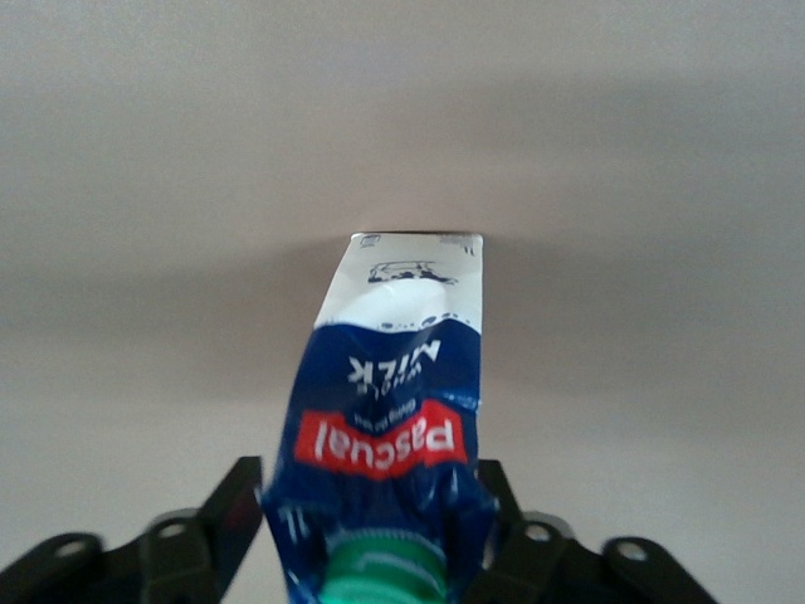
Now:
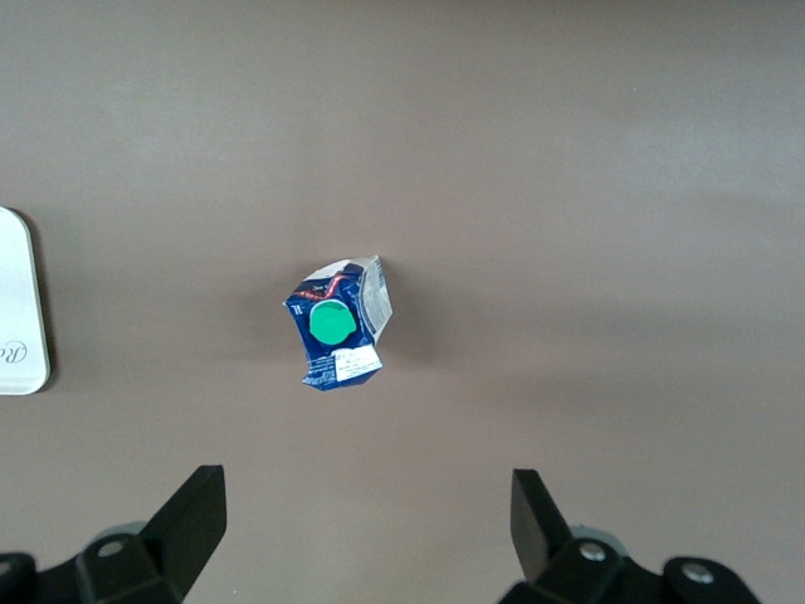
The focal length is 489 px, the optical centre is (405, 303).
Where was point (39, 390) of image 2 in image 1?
out of view
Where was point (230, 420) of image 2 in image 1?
[216, 479]
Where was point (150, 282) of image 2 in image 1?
[13, 291]
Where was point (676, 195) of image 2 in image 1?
out of view
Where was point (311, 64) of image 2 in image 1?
out of view
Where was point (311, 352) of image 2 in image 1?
out of view
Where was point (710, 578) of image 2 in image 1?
on the gripper
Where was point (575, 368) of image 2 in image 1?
[788, 377]
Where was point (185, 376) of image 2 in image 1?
[127, 428]
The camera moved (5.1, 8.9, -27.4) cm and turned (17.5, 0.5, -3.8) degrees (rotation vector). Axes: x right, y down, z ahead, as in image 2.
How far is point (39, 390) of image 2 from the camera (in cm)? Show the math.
In image 1: out of view, so can't triangulate
Depth by eye ≈ 58.2 cm
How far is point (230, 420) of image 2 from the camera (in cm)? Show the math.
In image 1: (216, 479)
Lens distortion: small
With the camera's turn undone = (216, 479) rotated by (-17.5, -0.5, 3.8) degrees = (158, 660)
Disparity in y = 660 - 420 = 240 px
Pixels from centre = 660 - 303 = 357 px
Depth = (focal length * move down - pixels from centre * move ahead) / disparity = (489 * 8.9 - 357 * (-27.4)) / 240 = (4352.1 - (-9781.8)) / 240 = 14133.9 / 240 = 58.9 cm
